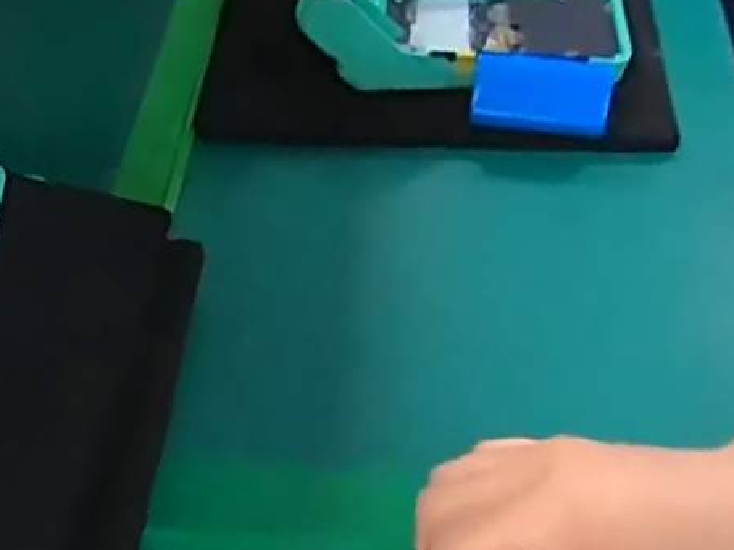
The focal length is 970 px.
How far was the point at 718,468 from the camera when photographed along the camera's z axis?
320 millimetres

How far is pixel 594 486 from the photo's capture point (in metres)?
0.302

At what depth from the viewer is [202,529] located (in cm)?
36.7

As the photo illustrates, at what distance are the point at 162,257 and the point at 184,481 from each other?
0.315 ft

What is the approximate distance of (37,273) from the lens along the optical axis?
384 mm

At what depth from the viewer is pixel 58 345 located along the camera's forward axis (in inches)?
15.03

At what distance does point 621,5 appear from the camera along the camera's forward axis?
1.716 ft

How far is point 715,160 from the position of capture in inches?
18.48

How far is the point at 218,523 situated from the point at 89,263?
0.391ft

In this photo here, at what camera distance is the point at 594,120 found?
474mm

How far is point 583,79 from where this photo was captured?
477 millimetres

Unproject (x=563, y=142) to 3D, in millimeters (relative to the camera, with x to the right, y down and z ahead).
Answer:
(99, -66, 488)

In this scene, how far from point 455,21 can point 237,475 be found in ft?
0.934

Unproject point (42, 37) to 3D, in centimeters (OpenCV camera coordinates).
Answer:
(-23.6, -17.2, 70.3)

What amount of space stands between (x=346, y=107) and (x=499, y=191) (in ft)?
0.307

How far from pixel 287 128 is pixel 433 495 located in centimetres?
24.8

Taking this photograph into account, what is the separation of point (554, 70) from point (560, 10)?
7.9 centimetres

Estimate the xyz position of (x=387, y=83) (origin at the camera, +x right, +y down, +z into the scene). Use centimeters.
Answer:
(1.1, -10.0, 50.5)
